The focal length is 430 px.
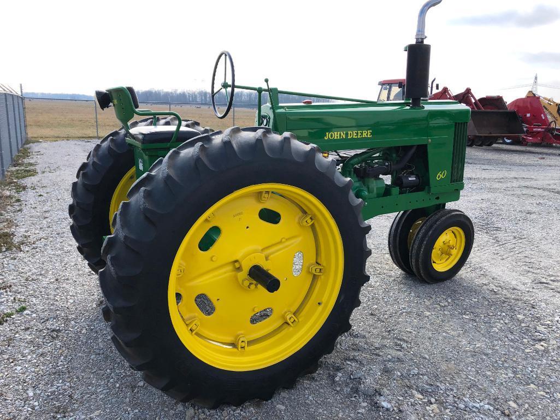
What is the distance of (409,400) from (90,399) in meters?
1.68

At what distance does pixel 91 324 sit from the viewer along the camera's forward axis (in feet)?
9.77

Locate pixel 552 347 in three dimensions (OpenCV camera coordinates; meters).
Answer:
(1.76, 0.89, 2.78)

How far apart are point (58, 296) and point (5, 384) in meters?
1.06

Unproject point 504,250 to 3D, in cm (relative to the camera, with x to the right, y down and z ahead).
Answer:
(235, 42, 450)

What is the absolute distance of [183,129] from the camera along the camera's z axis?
3.00m

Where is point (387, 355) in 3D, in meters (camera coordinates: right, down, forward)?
(0.66, 0.90, 2.66)

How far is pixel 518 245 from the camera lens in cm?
466

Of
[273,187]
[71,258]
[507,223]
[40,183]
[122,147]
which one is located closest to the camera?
[273,187]

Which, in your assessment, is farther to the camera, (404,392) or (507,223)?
(507,223)

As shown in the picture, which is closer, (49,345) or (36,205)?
(49,345)

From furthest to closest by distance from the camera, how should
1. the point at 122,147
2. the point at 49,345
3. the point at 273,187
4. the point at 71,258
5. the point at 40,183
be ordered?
1. the point at 40,183
2. the point at 71,258
3. the point at 122,147
4. the point at 49,345
5. the point at 273,187

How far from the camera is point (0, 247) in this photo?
14.2 feet

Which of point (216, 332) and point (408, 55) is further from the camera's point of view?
point (408, 55)

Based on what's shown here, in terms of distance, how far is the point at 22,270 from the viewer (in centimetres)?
377

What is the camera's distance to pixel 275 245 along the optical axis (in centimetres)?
237

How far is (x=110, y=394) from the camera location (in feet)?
7.49

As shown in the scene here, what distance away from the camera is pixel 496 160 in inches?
477

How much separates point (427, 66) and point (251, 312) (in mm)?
2356

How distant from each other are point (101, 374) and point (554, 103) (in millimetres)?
16501

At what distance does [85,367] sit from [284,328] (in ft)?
3.95

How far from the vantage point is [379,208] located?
348cm

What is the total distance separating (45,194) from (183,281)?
573 centimetres
